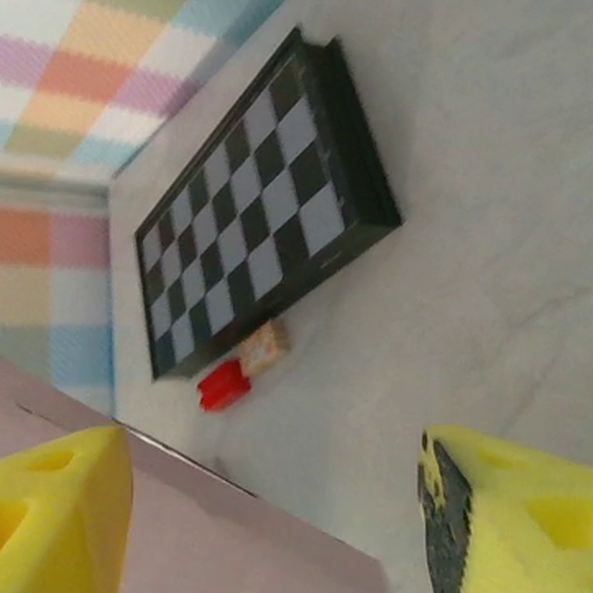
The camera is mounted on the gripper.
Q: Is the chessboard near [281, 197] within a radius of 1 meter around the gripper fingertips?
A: Yes
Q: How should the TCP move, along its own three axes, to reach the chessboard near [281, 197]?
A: 12 mm right / 141 mm down / 398 mm forward
